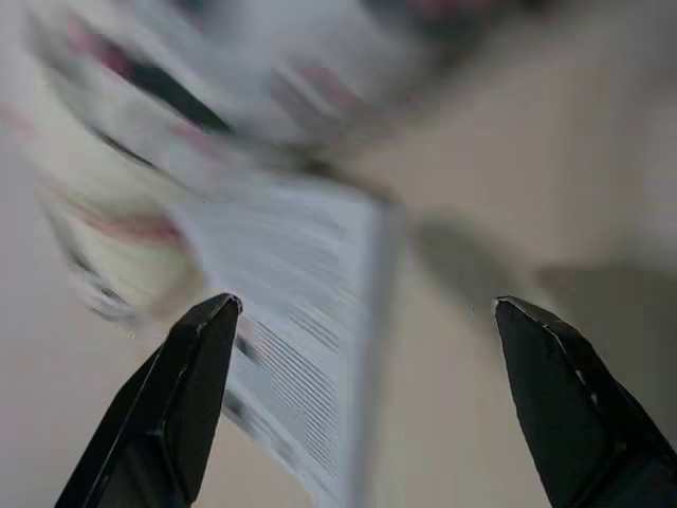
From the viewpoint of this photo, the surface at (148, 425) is 2.6 in away.
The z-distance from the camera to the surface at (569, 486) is 3.0 in.
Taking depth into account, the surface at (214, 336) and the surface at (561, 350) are 2.7 in apart.
